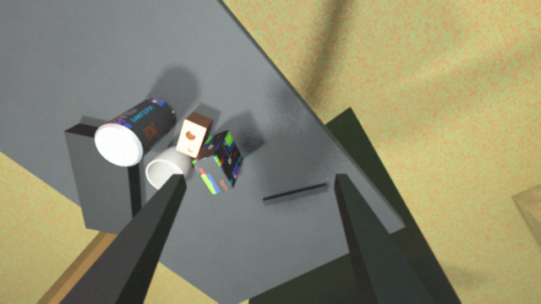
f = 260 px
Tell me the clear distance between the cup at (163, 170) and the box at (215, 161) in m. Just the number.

0.047

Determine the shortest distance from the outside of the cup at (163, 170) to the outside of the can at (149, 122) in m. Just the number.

0.025

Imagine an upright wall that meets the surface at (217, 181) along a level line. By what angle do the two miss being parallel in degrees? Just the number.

90

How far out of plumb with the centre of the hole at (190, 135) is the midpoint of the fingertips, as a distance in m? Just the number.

0.182

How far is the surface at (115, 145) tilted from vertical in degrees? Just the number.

90

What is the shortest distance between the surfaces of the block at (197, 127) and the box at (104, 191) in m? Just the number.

0.090

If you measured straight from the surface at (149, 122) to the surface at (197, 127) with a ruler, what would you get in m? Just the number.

0.072

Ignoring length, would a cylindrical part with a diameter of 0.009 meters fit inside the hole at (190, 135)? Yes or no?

Yes

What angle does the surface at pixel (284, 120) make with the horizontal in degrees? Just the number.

0

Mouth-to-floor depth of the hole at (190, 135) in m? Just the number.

0.012

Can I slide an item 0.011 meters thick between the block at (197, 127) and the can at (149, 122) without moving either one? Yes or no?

Yes

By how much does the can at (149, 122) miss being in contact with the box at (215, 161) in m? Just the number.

0.063

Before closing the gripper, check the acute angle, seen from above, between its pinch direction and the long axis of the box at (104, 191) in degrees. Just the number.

78

